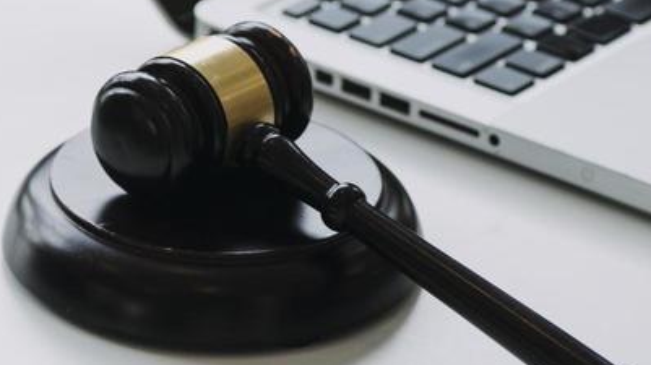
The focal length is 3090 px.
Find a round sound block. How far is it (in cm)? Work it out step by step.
Pixel: (202, 255)
Opposite edges: (4, 245), (413, 287)
Apparent span = √((413 - 4)² + (287 - 245)²) = 411 px
Actual span ≈ 12.9 cm
Distance from the camera = focal length · actual span / apparent span = 3090 · 12.9 / 411 = 97.0 cm
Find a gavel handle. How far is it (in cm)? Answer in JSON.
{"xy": [510, 325], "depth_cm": 93.3}
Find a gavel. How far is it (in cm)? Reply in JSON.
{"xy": [262, 135], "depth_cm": 97.8}
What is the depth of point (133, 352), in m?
0.961
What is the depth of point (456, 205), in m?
1.041
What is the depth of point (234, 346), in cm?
95.8
